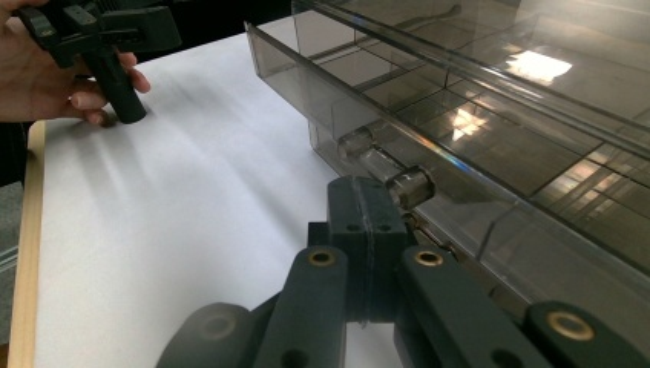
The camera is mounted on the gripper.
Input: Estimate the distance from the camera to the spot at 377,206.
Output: 8.6 cm
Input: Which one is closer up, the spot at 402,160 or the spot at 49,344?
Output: The spot at 402,160
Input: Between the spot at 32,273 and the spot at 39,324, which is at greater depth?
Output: The spot at 32,273
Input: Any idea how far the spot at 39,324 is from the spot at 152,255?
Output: 6.1 cm
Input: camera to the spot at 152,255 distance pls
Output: 19.6 cm
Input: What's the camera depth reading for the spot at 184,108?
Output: 31.4 cm
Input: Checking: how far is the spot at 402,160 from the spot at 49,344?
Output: 19.2 cm
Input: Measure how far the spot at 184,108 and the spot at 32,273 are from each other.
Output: 17.3 cm
